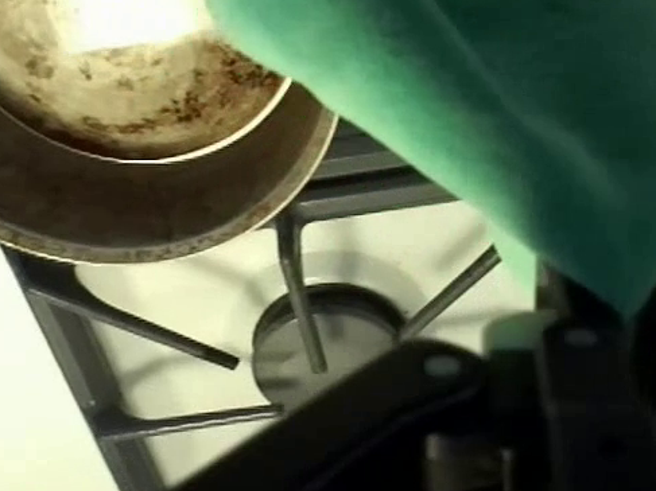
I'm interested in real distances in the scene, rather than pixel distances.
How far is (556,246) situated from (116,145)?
0.935 ft

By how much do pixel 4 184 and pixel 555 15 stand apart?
0.868ft

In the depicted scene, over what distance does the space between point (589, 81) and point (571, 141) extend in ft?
0.043

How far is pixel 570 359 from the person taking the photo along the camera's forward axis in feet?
0.398

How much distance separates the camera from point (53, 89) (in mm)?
385

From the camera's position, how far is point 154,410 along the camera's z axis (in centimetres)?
55.4

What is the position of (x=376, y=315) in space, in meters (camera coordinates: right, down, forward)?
(0.025, 0.035, 0.498)

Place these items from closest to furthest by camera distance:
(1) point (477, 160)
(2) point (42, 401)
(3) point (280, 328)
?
(1) point (477, 160)
(3) point (280, 328)
(2) point (42, 401)

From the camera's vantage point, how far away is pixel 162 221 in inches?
14.79

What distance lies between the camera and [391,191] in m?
0.432

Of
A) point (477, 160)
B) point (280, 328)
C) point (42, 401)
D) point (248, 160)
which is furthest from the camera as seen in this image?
point (42, 401)

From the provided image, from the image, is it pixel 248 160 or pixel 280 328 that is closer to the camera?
pixel 248 160

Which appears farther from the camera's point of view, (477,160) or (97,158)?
(97,158)

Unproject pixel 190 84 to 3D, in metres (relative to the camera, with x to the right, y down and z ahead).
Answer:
(-0.052, -0.062, 0.379)

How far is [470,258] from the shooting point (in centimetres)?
50.3

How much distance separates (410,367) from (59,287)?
1.230 ft

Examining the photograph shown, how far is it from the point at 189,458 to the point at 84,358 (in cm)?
10.0

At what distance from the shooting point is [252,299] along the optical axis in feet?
1.692

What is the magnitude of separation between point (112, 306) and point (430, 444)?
0.413 m

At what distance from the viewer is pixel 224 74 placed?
376 mm

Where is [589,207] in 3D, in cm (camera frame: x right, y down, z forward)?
(3.8, -0.6, 14.2)

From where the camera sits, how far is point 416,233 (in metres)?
0.495

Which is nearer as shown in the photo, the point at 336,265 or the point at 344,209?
the point at 344,209
